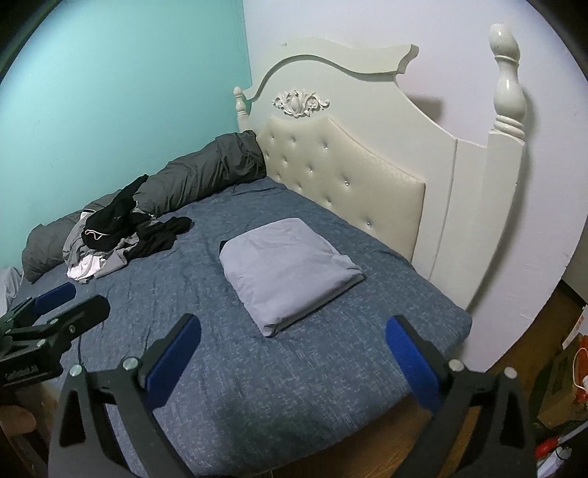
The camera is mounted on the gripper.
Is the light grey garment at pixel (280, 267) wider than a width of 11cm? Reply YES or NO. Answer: YES
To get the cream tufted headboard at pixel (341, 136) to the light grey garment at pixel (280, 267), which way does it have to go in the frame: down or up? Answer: down
